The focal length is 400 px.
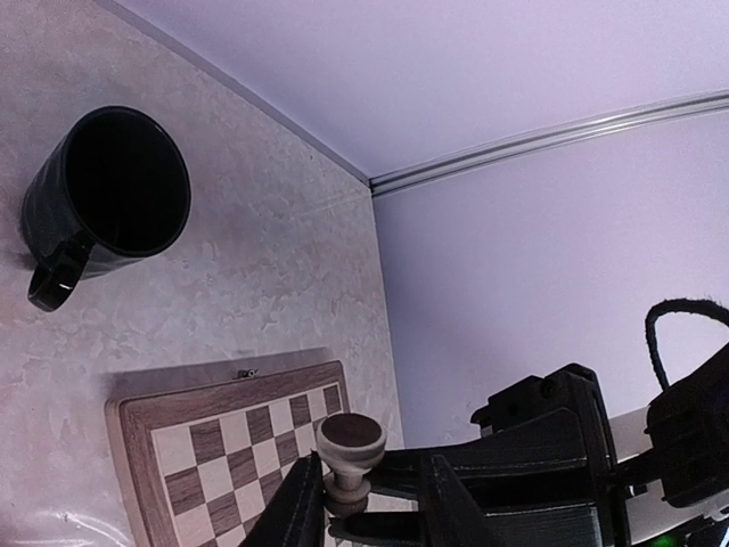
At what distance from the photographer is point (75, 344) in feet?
0.695

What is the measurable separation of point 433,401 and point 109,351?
23.11 inches

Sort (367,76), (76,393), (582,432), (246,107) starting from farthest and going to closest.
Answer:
(367,76) > (246,107) > (76,393) > (582,432)

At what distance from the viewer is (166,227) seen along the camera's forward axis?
0.219 m

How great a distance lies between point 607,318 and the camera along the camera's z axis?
592 mm

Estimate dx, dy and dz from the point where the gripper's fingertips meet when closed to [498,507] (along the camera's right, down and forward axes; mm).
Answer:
(36, 15, 1)

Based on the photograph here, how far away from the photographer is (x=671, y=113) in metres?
0.559

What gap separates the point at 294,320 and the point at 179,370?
0.171 meters

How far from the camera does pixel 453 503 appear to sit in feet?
0.229

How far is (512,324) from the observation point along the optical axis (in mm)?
667

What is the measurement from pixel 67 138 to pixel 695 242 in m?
0.812

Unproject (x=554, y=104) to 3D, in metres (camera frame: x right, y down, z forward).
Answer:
(0.311, -0.281, 0.577)

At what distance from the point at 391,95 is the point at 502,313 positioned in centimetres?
40.8

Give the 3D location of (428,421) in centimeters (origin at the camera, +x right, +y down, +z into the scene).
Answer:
(11.6, 27.1, 70.3)

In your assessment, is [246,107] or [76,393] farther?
[246,107]

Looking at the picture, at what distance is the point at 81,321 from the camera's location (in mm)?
220

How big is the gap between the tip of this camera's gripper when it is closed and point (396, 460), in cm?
0.9

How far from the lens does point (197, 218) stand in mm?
340

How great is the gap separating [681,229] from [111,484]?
825 millimetres

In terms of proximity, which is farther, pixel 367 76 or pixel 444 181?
pixel 444 181

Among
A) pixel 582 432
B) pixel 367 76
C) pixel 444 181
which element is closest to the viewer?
pixel 582 432

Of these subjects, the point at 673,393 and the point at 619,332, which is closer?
the point at 673,393

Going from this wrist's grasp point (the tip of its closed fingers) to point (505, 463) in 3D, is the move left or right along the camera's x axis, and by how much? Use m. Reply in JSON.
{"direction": "right", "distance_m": 0.039}

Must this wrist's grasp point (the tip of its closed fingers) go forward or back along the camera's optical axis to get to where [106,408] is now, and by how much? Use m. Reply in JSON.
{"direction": "forward", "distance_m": 0.125}

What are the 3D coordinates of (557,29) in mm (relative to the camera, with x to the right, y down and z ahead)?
(243, -311, 406)

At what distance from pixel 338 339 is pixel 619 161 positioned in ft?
1.910

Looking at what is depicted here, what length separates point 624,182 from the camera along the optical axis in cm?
60.6
